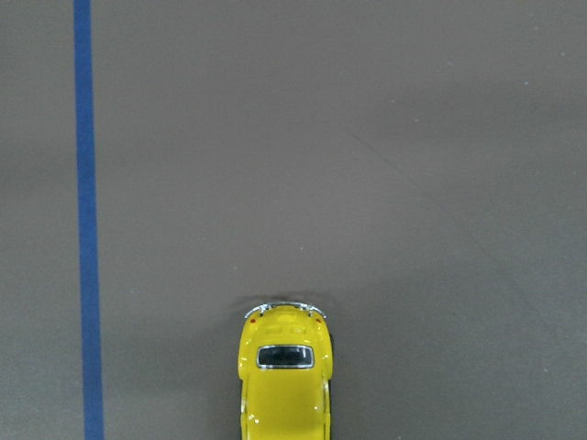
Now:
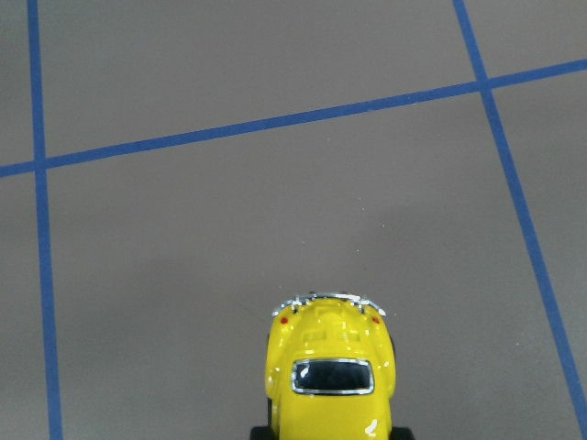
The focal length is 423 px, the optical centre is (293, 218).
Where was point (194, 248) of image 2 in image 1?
[321, 77]
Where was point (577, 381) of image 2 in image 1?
out of view
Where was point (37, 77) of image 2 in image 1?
out of view
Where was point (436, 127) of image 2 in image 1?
out of view
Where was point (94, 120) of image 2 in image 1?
out of view
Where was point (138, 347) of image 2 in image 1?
[233, 210]
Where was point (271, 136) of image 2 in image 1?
out of view
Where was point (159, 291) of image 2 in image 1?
[265, 134]
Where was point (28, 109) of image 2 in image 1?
out of view
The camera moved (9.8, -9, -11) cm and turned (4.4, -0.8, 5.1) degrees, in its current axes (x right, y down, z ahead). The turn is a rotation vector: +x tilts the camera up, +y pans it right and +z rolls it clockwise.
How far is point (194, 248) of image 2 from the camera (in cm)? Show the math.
In image 1: (321, 77)
Lens distortion: small
With the camera's turn undone = (321, 77) rotated by (-4.4, 0.8, -5.1) degrees = (315, 110)
Disparity in y = 110 - 248 = -138 px
Pixels from centre = 110 - 218 = -108 px
Depth = (focal length × move down - pixels from centre × move ahead) / disparity = (423 × (-9) - (-108) × (-11)) / (-138) = (-3807 - 1188) / (-138) = -4995 / (-138) = 36.2 cm
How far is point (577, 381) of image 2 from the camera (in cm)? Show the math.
In image 1: out of view, so can't triangulate
Depth by eye ≈ 32.6 cm
